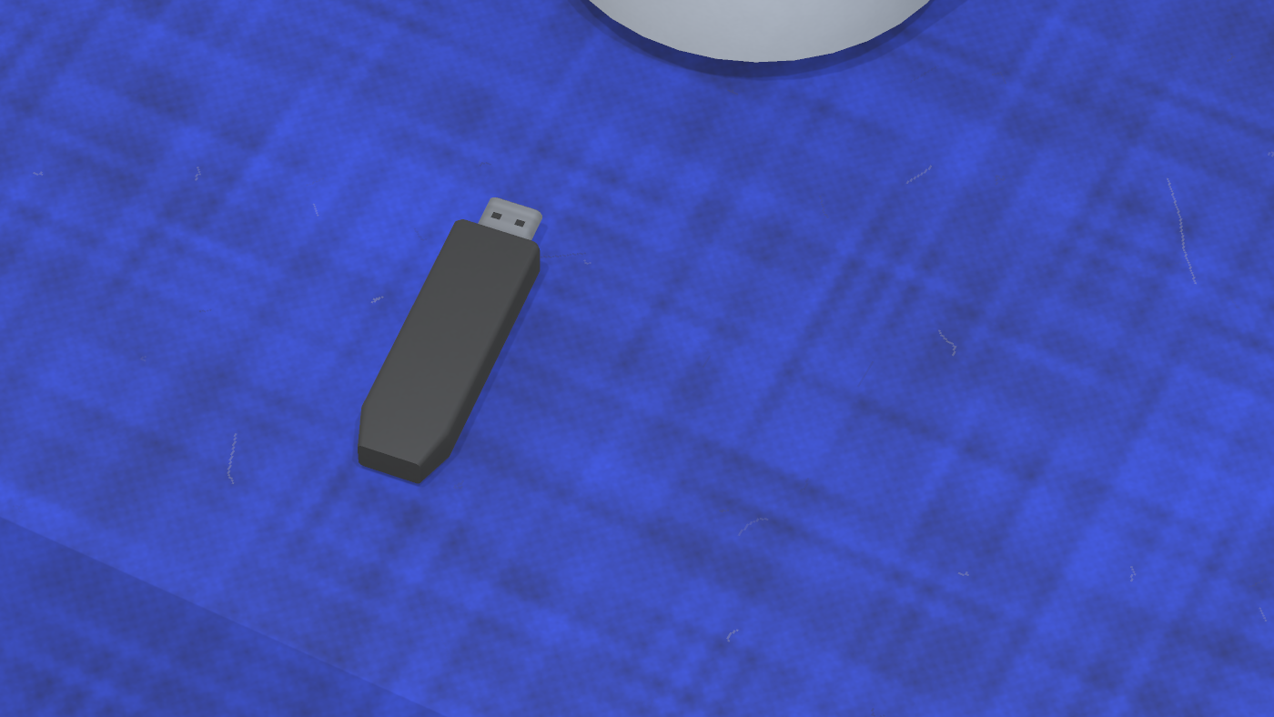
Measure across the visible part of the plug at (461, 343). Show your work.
Physical span: about 1.4 cm
Opposite edges: (407, 317), (495, 360)
Apparent span = sqrt((495 - 407)^2 + (360 - 317)^2) = 98 px
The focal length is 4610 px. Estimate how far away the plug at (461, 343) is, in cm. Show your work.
Distance from the camera = focal length * physical span / apparent span = 4610 * 1.4 / 98 = 65.9 cm
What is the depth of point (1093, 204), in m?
0.679
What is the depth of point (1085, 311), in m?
0.668
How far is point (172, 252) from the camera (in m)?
0.673
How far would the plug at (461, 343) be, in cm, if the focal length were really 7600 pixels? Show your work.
Distance from the camera = focal length * physical span / apparent span = 7600 * 1.4 / 98 = 108.6 cm
